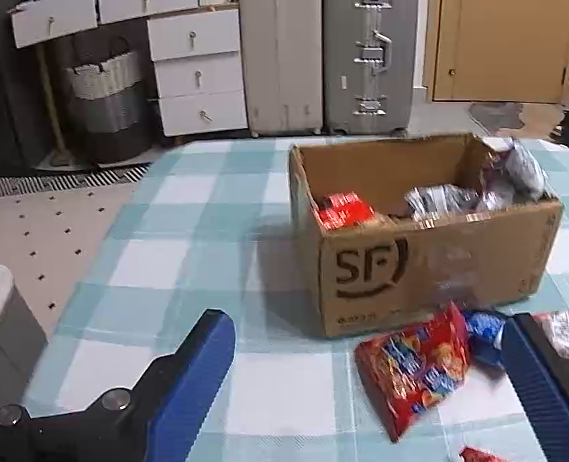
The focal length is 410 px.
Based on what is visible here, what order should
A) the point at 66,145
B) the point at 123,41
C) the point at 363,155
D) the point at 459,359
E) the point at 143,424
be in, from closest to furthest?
1. the point at 143,424
2. the point at 459,359
3. the point at 363,155
4. the point at 123,41
5. the point at 66,145

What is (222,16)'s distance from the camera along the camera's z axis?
1.590m

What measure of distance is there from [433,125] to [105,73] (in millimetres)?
1724

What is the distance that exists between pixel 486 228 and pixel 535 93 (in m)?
2.561

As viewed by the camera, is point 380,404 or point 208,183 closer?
point 380,404

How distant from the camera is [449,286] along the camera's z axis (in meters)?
0.382

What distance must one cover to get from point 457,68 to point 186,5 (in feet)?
5.333

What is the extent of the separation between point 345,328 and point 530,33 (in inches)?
100.62

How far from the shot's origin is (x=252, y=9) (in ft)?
5.155

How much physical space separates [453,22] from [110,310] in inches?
93.32

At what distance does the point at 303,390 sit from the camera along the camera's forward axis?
36.2 centimetres

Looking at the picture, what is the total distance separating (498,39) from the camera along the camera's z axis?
6.805 ft

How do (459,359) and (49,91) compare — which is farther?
(49,91)

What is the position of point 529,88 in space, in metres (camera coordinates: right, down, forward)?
(1.568, -0.936, 2.239)

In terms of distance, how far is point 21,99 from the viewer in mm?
1798

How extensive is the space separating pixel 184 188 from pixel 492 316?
1.703ft

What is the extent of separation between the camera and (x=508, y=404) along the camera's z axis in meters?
0.306

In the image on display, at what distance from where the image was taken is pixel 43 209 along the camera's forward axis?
1.798 metres

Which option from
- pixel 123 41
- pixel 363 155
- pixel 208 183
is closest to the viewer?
pixel 363 155

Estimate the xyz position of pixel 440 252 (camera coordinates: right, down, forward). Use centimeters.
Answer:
(14.1, 2.0, 35.7)

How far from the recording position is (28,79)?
1752 millimetres

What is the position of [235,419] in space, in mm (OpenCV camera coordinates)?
(-50, 167, 343)

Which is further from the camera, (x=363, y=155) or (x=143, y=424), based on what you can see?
(x=363, y=155)
